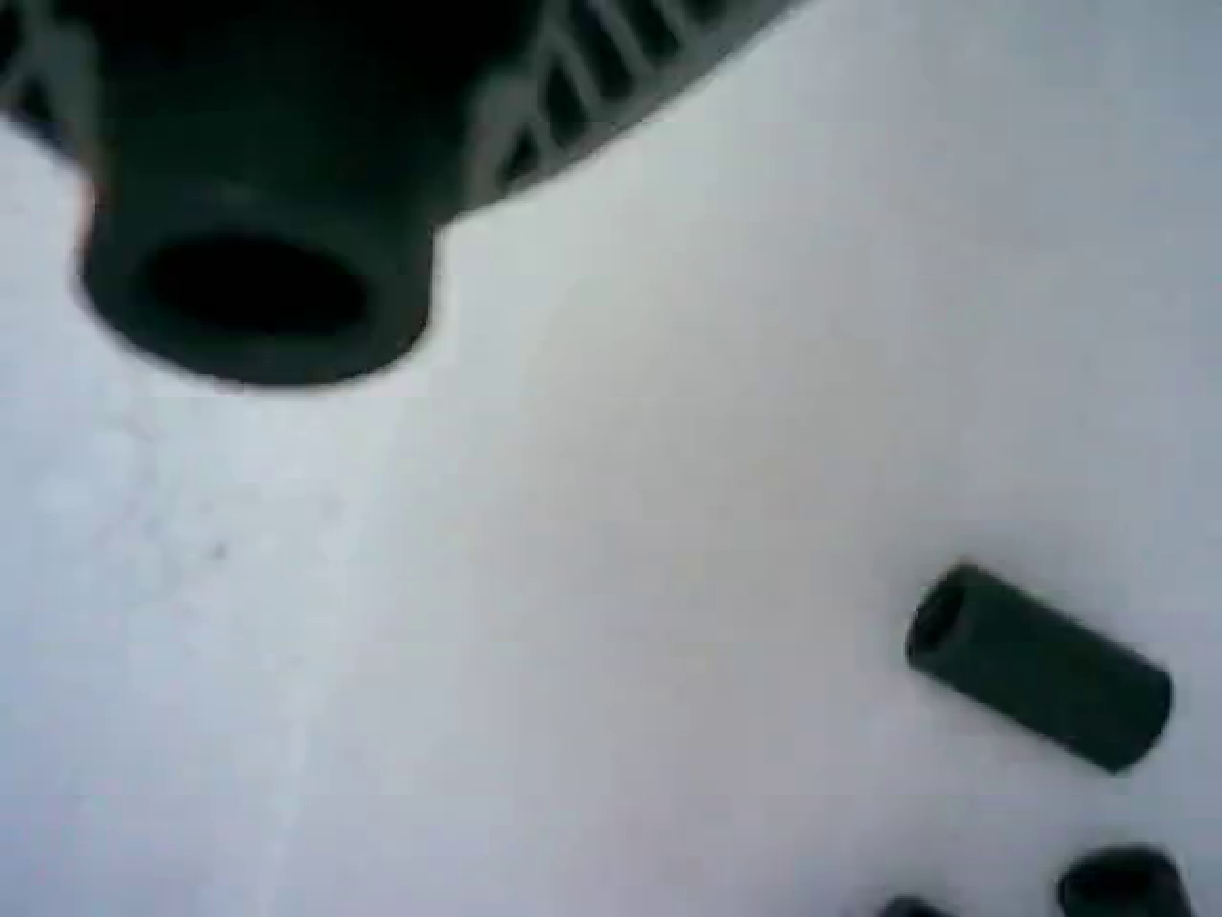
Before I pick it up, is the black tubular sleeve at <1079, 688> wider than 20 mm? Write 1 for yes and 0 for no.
1
